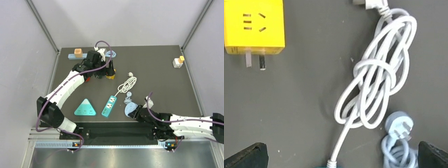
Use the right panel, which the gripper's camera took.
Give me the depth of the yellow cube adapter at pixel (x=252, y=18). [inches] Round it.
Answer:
11 in
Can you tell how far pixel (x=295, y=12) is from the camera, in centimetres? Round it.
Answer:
35 cm
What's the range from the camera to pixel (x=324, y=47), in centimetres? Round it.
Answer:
36 cm
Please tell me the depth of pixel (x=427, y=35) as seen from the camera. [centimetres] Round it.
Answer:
41 cm
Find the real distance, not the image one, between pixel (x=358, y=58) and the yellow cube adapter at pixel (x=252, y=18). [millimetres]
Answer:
155 mm
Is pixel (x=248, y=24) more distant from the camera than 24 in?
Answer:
no
